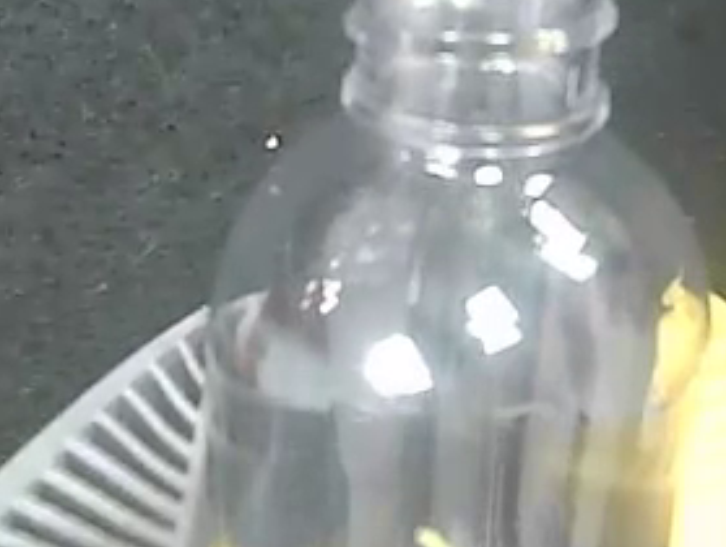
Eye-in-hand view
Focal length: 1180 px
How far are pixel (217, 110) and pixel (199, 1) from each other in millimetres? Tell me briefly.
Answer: 14 millimetres
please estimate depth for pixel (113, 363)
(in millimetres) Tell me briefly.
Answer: Depth: 159 millimetres.
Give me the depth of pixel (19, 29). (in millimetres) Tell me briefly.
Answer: It's about 149 millimetres away.
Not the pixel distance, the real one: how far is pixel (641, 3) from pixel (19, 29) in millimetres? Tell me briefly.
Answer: They're about 77 millimetres apart.
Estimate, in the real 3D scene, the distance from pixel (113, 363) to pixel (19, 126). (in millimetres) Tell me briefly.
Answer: ~33 millimetres
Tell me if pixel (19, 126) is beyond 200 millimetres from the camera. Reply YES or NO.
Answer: NO
